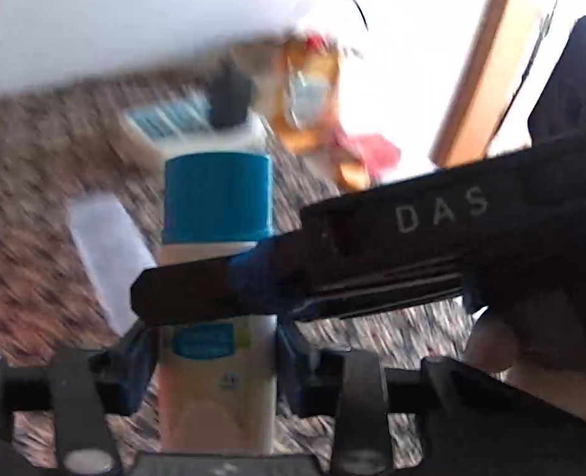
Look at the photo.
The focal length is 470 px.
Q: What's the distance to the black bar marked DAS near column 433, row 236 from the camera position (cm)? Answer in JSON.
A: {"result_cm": 9.6}
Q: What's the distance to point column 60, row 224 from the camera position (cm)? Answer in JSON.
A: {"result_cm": 40.2}
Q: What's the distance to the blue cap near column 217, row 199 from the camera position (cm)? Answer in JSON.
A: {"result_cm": 13.2}
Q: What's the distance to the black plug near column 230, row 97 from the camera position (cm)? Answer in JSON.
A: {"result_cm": 49.9}
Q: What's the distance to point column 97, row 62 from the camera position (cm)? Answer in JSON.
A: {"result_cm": 63.8}
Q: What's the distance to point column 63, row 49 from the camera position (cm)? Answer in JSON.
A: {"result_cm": 58.6}
